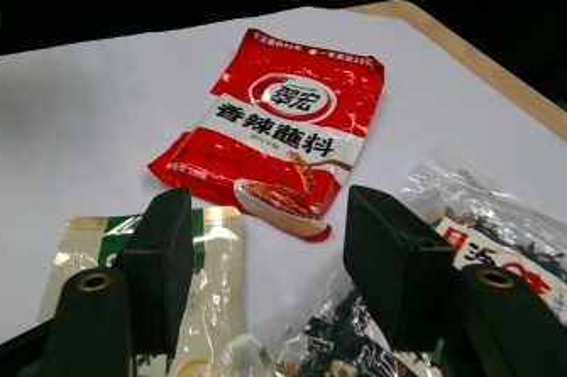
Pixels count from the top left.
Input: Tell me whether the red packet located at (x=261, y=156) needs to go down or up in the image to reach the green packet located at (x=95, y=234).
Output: Down
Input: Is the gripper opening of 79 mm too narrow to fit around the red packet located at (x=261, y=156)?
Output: Yes
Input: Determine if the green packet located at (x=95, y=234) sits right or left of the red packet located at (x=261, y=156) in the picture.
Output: Left
